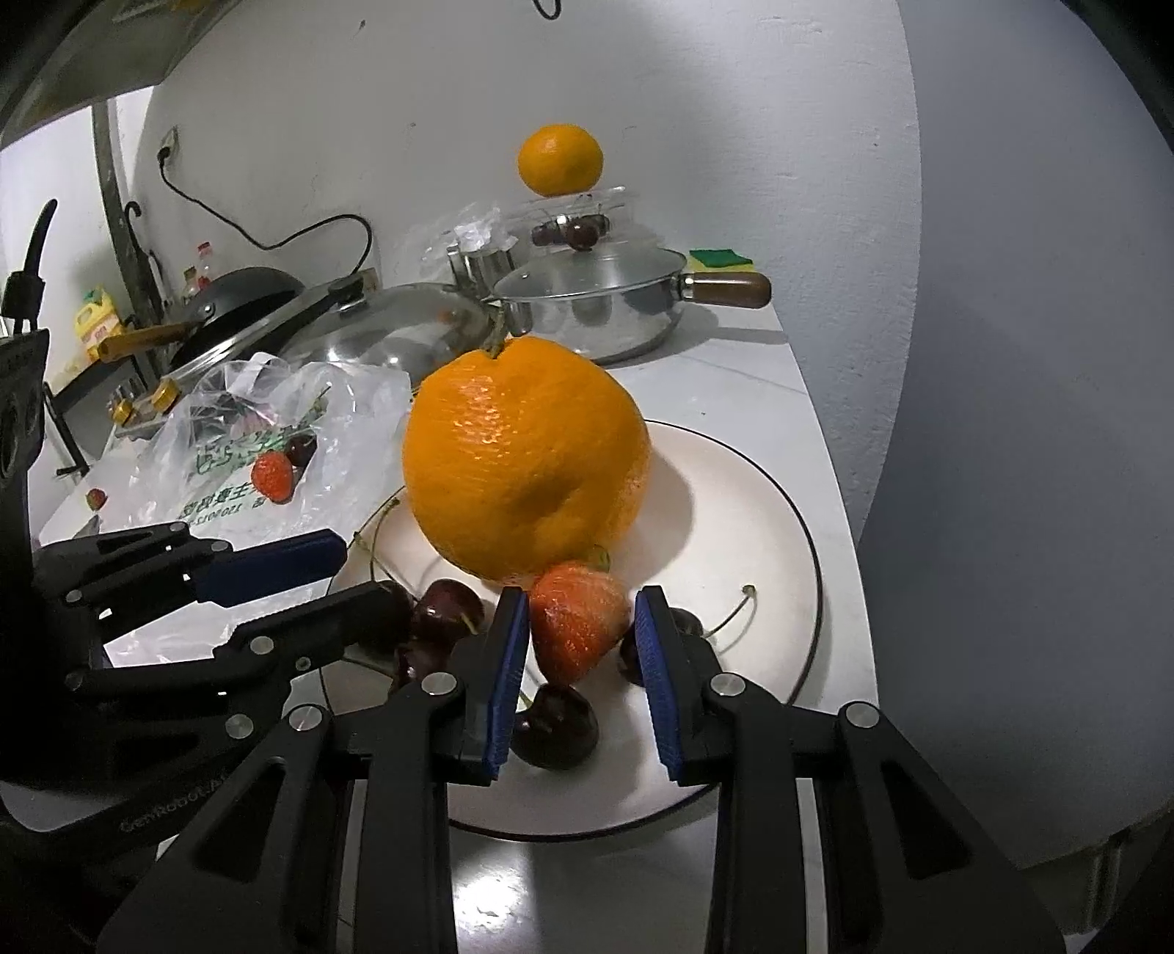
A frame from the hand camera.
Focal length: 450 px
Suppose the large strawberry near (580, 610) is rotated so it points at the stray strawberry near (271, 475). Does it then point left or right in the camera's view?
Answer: Left.
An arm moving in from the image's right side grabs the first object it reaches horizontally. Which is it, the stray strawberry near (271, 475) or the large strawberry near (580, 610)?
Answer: The large strawberry.
